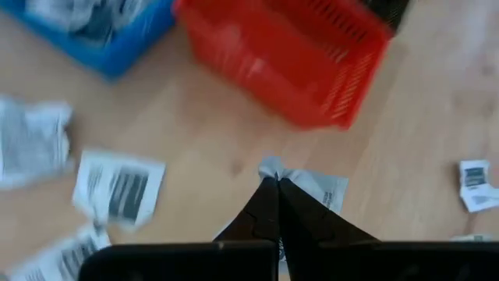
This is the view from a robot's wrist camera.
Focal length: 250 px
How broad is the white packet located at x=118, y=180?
About 54 millimeters, judging by the image.
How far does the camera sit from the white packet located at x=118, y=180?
Roughly 179 millimeters from the viewpoint.
